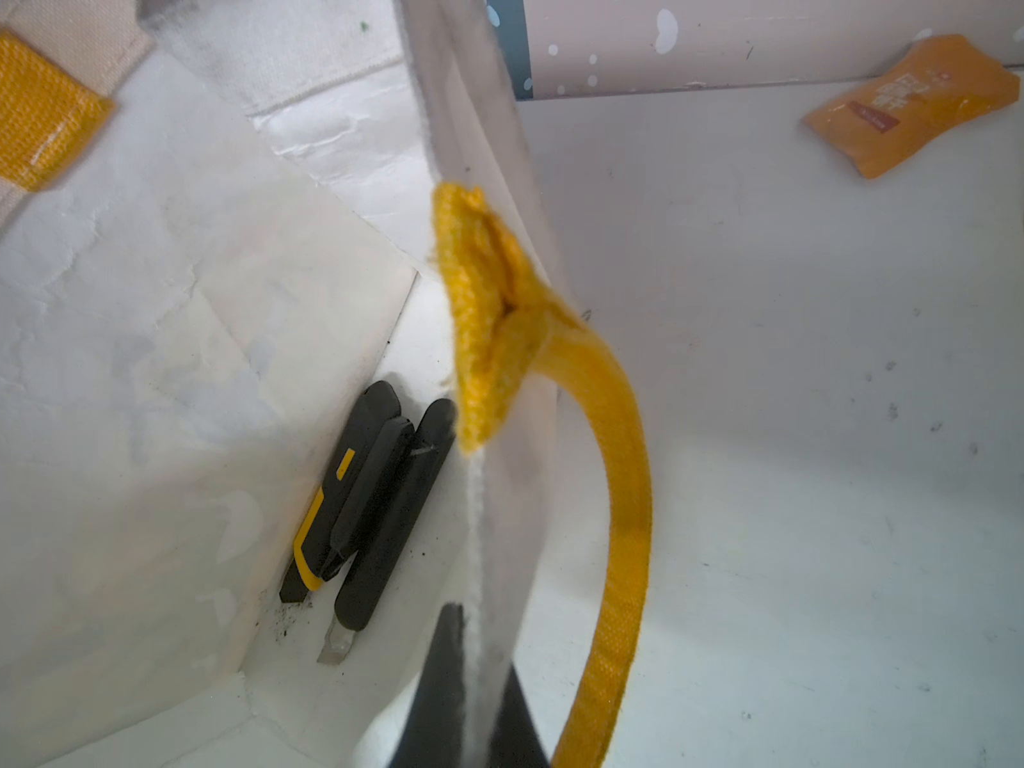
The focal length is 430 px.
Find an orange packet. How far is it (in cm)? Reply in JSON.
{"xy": [945, 84], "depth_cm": 26.5}
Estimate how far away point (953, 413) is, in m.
0.22
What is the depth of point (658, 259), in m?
0.30
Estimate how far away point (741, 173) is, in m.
0.30
